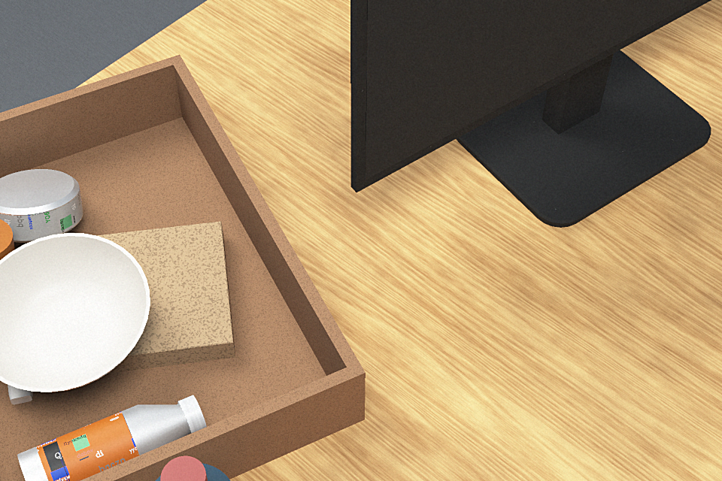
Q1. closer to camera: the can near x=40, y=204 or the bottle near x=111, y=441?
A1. The bottle.

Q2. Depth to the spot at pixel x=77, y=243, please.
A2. About 96 centimeters.

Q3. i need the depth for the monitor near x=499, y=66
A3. About 95 centimeters.

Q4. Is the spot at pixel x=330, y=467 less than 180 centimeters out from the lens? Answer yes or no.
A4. Yes.

